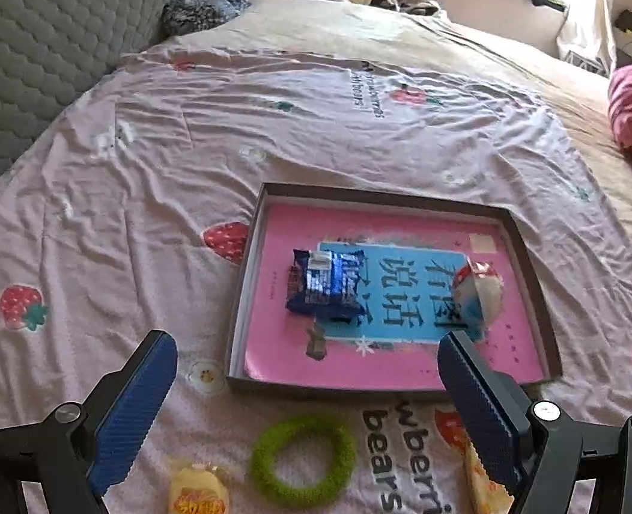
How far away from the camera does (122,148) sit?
470mm

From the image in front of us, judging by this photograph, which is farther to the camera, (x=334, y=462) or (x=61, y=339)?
(x=61, y=339)

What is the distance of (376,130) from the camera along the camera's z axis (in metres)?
0.54

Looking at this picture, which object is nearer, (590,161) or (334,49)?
(590,161)

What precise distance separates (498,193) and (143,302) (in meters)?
0.46

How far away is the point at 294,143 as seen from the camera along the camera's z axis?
1.642 feet

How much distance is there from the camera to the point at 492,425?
0.252 ft

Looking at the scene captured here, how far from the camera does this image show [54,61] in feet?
1.76

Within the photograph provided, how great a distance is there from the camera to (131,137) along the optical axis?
490 millimetres

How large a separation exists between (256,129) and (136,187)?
0.635 feet

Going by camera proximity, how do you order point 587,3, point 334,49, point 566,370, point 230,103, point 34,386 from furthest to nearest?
point 587,3, point 334,49, point 230,103, point 566,370, point 34,386

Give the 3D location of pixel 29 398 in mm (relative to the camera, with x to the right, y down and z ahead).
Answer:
(-254, 131, 240)

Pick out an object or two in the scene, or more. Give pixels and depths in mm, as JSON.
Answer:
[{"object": "shallow pink-floored tray", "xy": [533, 270], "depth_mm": 360}]

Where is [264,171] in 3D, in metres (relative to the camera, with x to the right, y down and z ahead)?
(-0.066, -0.109, 0.462)

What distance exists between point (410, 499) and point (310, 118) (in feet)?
1.69

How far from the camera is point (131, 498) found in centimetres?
21.0

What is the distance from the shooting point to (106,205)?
0.40 metres

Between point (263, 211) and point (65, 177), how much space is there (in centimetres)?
29.5
